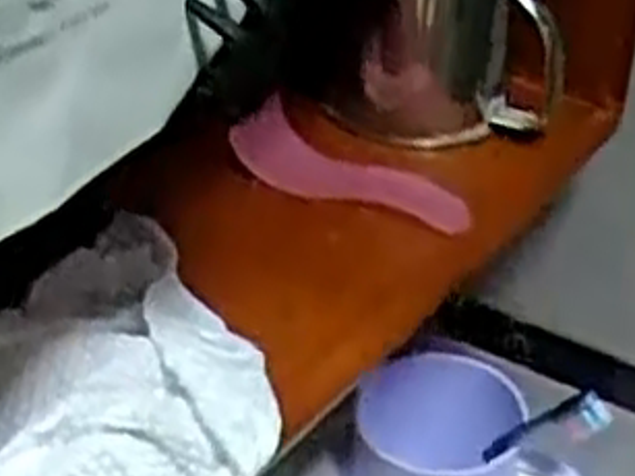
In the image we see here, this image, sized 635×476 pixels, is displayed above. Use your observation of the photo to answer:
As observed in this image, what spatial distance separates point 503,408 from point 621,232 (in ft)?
0.34

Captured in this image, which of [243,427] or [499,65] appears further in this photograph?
[499,65]

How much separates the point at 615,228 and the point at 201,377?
1.024 feet

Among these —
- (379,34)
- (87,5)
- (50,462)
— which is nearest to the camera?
(87,5)

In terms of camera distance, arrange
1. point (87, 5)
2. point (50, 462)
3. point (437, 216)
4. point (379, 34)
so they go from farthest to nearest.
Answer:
point (379, 34) > point (437, 216) > point (50, 462) > point (87, 5)

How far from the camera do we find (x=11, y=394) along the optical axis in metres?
0.37

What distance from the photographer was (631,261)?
2.105 feet

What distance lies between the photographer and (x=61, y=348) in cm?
37.8

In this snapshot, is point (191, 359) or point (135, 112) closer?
point (135, 112)

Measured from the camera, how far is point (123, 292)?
0.41 m

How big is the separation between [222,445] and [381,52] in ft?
0.72

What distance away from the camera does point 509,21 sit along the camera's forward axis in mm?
504

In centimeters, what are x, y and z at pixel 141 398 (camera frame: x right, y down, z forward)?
(-4.6, 4.3, 36.1)

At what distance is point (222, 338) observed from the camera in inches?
15.31

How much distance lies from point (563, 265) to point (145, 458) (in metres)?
0.35

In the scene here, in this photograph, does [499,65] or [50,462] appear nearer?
[50,462]

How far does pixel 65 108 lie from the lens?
26.1cm

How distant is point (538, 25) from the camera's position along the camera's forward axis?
0.50 meters

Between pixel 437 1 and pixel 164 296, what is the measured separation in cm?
17.4

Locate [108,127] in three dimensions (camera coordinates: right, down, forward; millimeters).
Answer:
(-42, -22, 274)

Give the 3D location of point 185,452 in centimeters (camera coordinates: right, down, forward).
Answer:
(-3.5, 5.6, 35.7)

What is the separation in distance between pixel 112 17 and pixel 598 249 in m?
0.42

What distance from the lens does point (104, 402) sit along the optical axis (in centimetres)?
35.9
